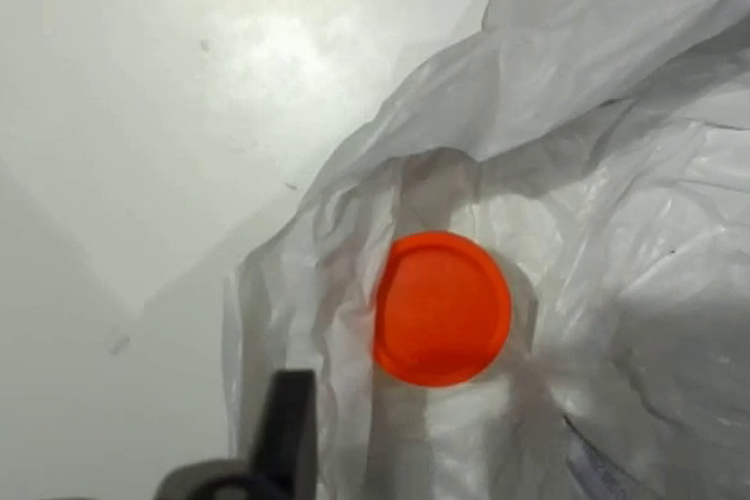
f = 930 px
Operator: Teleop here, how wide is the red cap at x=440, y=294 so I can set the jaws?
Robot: 0.044 m
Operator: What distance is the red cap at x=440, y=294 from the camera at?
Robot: 0.302 m
